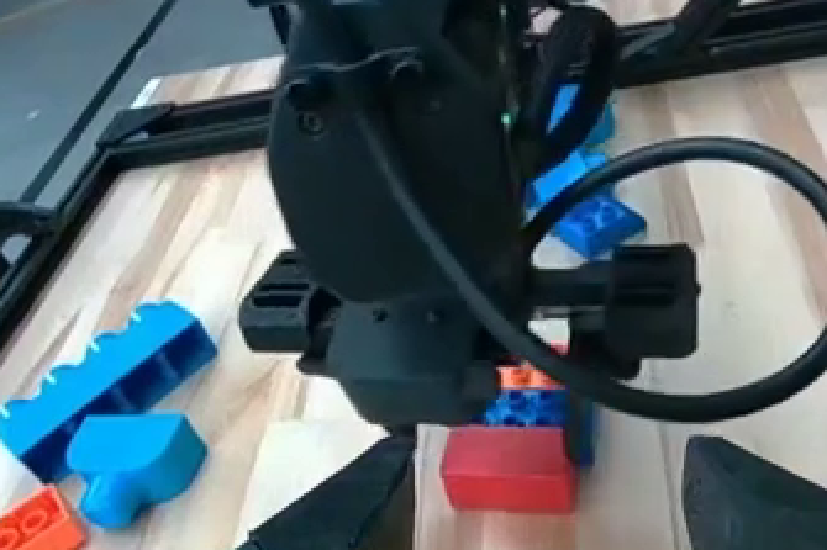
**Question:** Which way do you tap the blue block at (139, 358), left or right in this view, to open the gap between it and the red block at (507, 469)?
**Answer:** left

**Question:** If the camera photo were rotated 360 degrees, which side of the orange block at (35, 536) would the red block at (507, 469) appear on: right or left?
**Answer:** right

